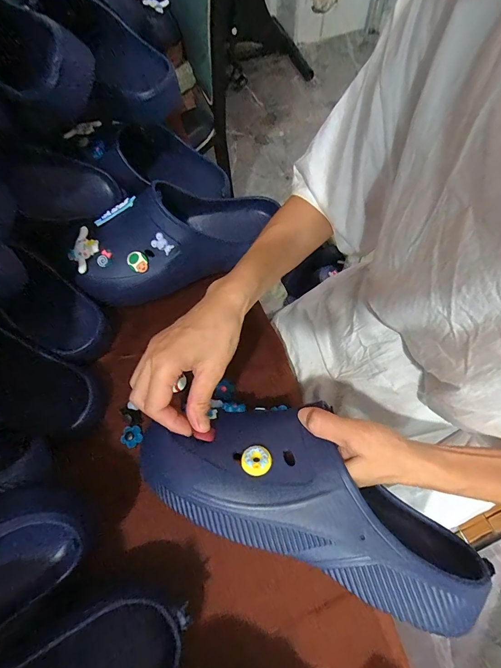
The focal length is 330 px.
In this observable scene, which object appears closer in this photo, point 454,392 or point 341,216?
point 454,392

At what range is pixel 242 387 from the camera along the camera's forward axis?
414mm

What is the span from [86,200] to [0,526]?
418 mm

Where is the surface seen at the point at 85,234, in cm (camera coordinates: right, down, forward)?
(-21.8, -13.1, 44.4)

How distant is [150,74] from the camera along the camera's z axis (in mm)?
542

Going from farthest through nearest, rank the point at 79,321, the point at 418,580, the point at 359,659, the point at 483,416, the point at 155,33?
the point at 155,33
the point at 79,321
the point at 359,659
the point at 483,416
the point at 418,580

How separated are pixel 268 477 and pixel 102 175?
1.577ft

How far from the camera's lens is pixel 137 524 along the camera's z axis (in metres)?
0.368

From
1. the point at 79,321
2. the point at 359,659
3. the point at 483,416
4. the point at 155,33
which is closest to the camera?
the point at 483,416

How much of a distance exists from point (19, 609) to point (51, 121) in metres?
0.583

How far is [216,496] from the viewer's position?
258 mm

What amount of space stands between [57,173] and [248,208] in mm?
268

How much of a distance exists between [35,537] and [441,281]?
39.6 centimetres

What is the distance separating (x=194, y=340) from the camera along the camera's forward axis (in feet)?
0.901

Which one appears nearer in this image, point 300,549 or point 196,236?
point 300,549

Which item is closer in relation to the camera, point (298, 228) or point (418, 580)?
point (418, 580)

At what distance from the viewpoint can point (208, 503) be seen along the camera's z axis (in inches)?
10.11

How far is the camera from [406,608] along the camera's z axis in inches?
9.10

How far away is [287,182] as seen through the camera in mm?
1431

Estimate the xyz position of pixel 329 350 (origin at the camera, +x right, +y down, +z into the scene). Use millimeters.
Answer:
(115, 24, 488)

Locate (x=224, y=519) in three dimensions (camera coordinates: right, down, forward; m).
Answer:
(-0.020, 0.141, 0.252)

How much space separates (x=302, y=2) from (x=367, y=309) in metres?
1.942

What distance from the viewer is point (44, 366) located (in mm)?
411
